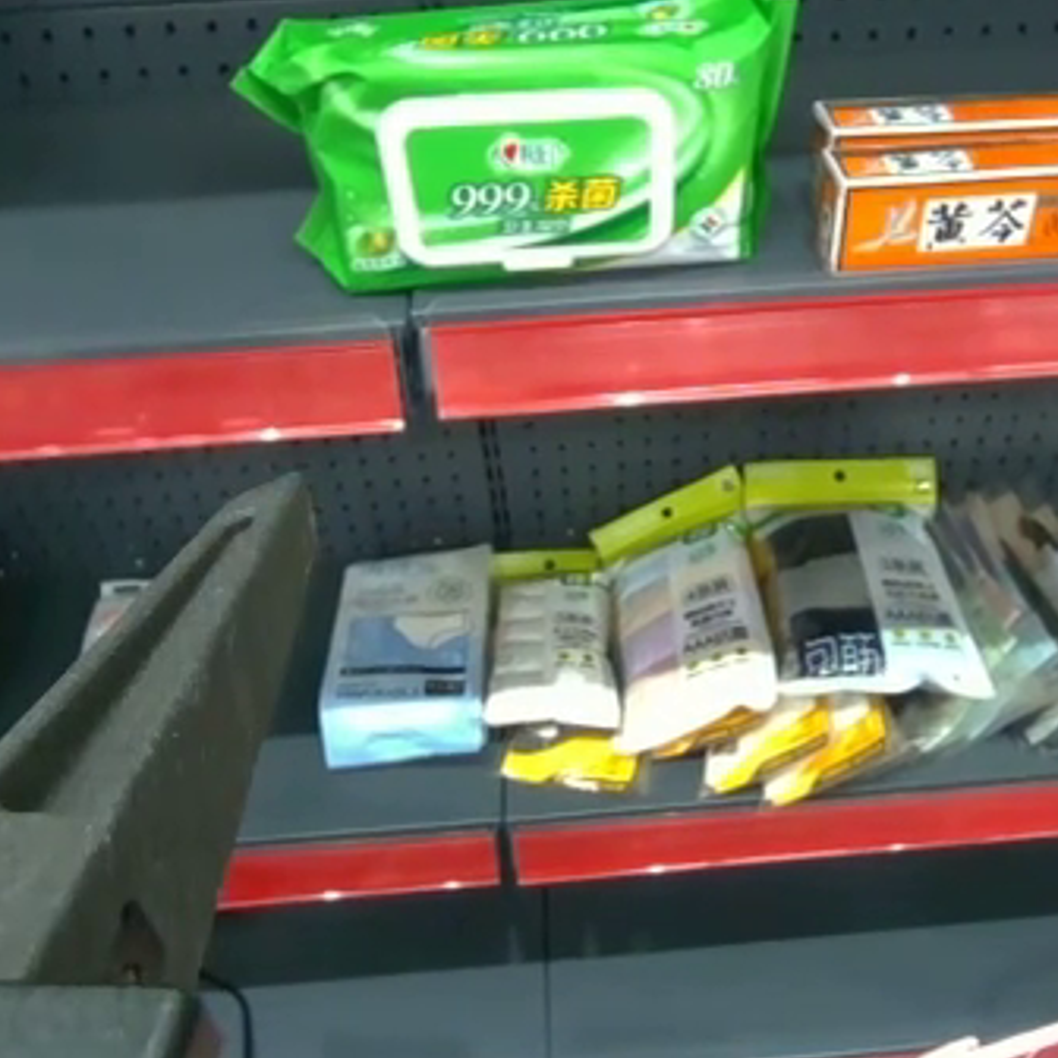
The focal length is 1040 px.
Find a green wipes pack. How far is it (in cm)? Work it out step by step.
Location: (517, 124)
Opposite edges: (310, 157), (771, 115)
Size in the image = sqrt((771 - 310)^2 + (157 - 115)^2) = 463 px
Actual size ≈ 18.8 cm
Depth = focal length * actual size / size in the image = 1040 * 18.8 / 463 = 42.2 cm
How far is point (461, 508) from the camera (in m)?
0.891
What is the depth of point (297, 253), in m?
0.499
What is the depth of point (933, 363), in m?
0.465
